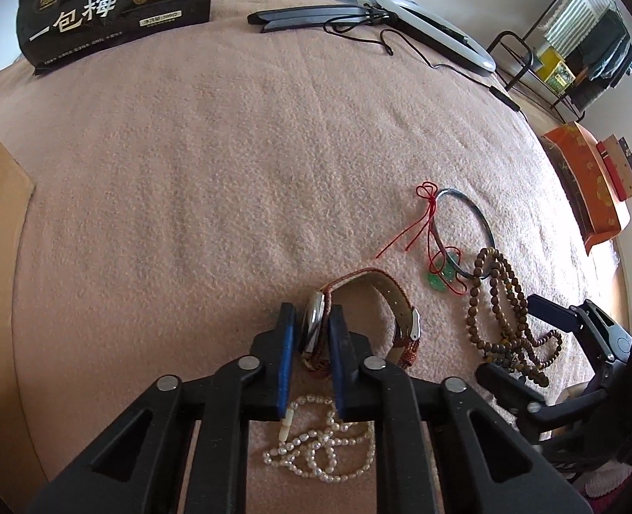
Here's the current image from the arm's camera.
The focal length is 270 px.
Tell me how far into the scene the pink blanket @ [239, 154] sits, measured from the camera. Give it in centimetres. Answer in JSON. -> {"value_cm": 14.4}
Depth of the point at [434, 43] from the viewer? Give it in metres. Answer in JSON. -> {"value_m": 0.268}
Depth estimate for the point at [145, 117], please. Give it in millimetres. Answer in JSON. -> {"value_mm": 136}
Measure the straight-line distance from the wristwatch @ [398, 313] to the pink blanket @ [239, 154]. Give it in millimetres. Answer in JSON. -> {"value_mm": 125}
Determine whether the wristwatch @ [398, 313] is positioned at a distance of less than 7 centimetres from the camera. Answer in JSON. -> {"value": false}
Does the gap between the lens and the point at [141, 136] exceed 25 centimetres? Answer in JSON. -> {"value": false}
